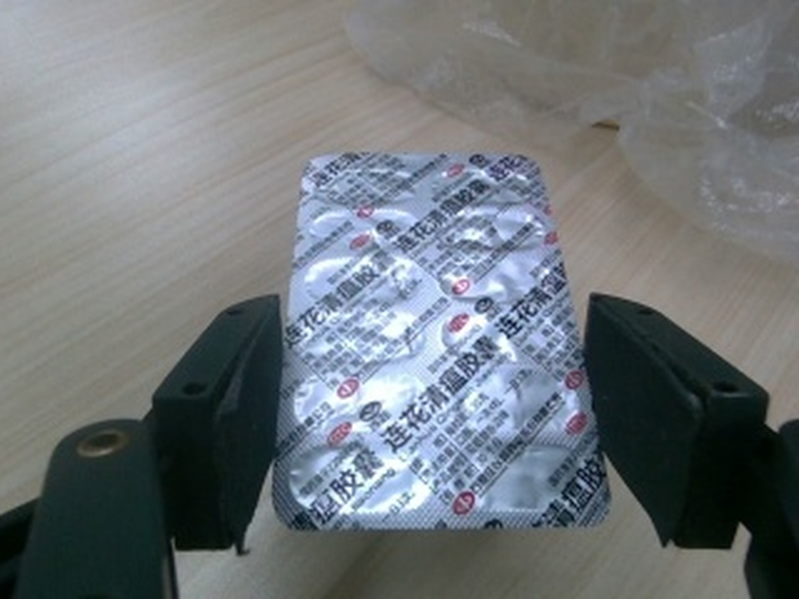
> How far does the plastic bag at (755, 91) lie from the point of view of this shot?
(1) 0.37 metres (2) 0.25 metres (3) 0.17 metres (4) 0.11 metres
(3)
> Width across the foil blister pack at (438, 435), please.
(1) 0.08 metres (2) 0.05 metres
(2)
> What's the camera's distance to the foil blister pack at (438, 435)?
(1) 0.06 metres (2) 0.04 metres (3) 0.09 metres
(3)
